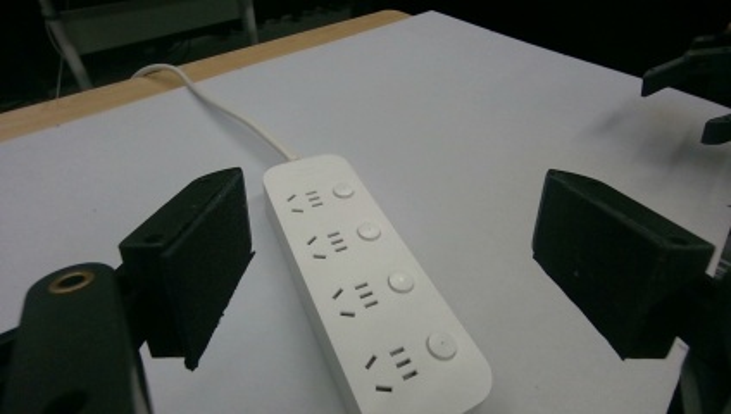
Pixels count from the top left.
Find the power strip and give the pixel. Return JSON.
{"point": [371, 276]}
